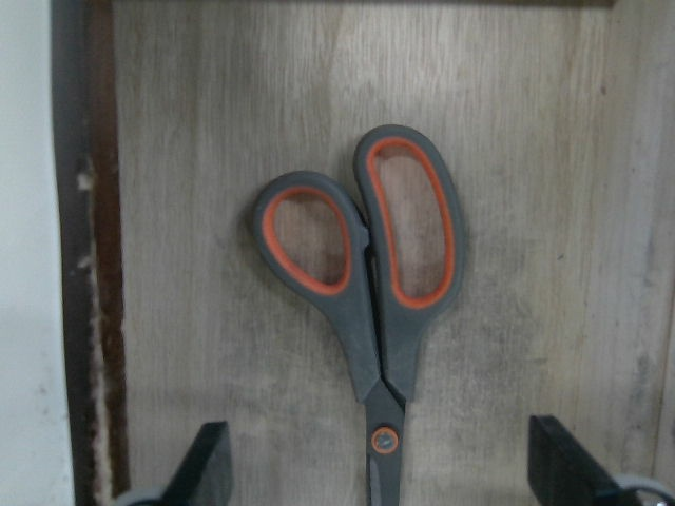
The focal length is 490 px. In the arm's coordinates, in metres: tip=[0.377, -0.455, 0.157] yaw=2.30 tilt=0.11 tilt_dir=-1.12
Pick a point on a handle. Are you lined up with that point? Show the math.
Handle: pixel (406, 315)
Going straight down, the gripper lands at: (380, 395)
Offset right in the picture ≈ 0.010 m
Offset up in the picture ≈ 0.032 m
Picture right, in the arm's axes = (cos(yaw), sin(yaw)) = (cos(2.30), sin(2.30)) = (-0.666, 0.746)
Picture up, in the arm's axes = (-sin(yaw), cos(yaw)) = (-0.746, -0.666)
Move = offset right * picture right + offset up * picture up = 0.010 * (-0.666, 0.746) + 0.032 * (-0.746, -0.666) = (-0.031, -0.014) m
Goal = tip + move = (0.377, -0.455) + (-0.031, -0.014) = (0.346, -0.469) m
Distance to move = sqrt((-0.031)^2 + (-0.014)^2) = 0.034 m
Lined up (within 0.02 m)? 0.034 >= 0.02, so no
